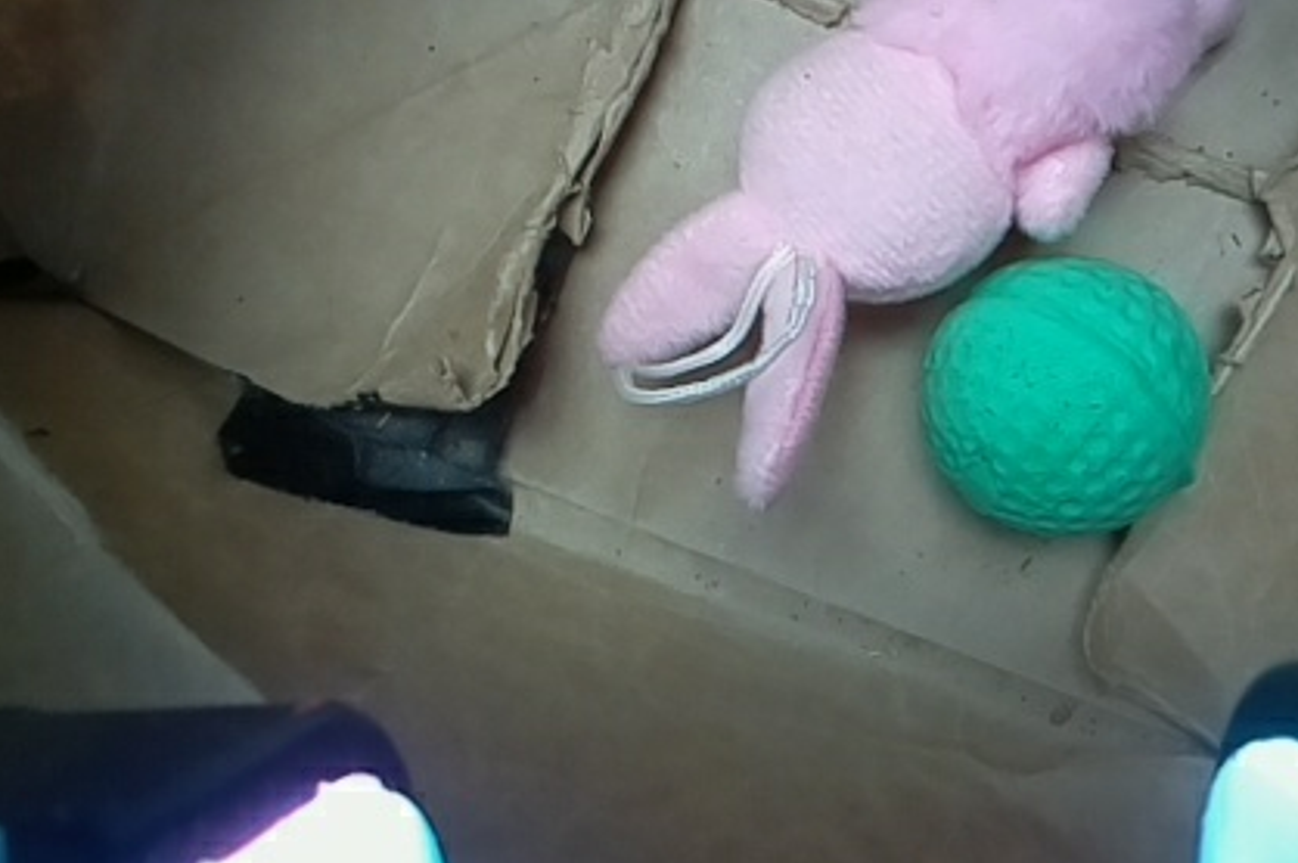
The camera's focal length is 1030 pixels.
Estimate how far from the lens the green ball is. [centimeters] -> 13.0cm
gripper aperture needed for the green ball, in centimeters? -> 3.8cm
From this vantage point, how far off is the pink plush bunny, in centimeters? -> 12.2cm
